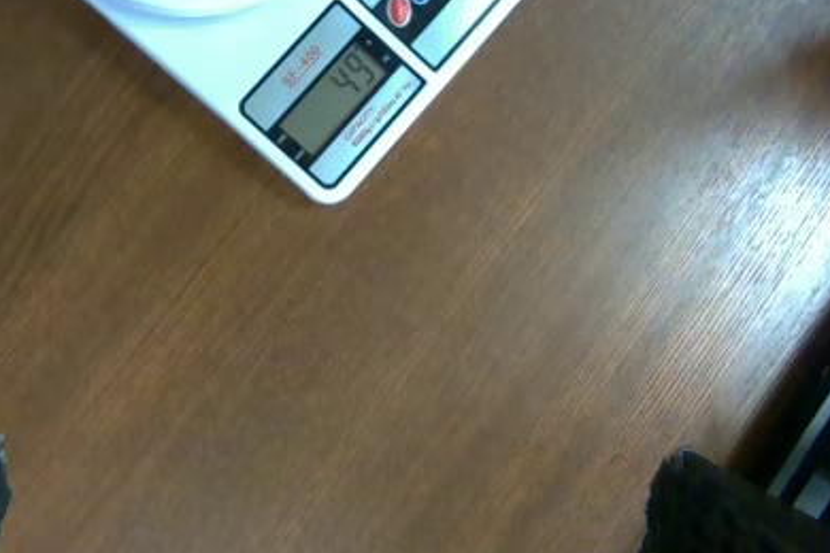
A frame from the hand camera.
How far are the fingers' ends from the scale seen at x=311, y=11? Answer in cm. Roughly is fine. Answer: 25 cm
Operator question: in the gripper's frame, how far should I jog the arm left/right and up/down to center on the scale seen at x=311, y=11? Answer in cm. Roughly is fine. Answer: 1 cm to the left; 3 cm up
